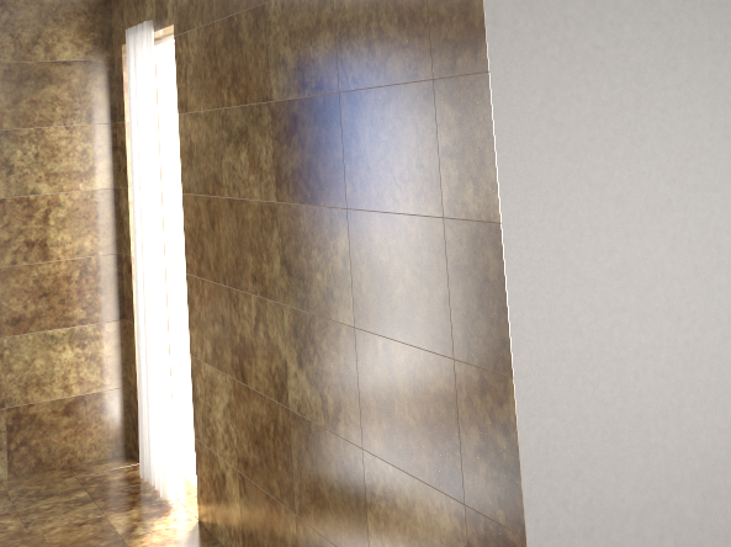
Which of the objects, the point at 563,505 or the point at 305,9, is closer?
the point at 563,505

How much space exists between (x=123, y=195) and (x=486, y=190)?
3.68m

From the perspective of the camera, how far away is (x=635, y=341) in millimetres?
2751

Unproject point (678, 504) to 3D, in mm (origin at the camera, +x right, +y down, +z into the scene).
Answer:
(779, 556, 2845)

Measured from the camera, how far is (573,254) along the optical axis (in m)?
2.65

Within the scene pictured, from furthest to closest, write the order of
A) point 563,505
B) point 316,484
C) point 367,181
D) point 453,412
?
point 316,484
point 367,181
point 453,412
point 563,505

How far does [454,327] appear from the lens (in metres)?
2.82

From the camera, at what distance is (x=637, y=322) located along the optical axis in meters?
2.75

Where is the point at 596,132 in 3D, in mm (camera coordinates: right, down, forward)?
(577, -347, 2652)

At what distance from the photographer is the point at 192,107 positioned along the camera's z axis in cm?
463

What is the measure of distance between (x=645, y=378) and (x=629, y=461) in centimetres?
20

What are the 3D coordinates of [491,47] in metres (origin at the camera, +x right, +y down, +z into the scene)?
(0.30, -0.53, 2.50)

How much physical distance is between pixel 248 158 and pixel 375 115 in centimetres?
110

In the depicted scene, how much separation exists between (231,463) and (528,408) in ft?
7.26

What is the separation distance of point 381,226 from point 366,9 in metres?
0.63

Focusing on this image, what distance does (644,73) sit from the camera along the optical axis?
271 cm

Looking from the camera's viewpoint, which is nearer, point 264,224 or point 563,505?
point 563,505

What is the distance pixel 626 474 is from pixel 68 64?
13.4ft

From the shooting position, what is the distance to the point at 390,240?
308 centimetres

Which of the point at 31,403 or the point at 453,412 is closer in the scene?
the point at 453,412

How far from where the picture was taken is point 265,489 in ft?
13.9

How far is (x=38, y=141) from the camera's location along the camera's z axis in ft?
18.9

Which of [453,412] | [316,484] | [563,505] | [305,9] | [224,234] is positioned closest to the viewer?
[563,505]
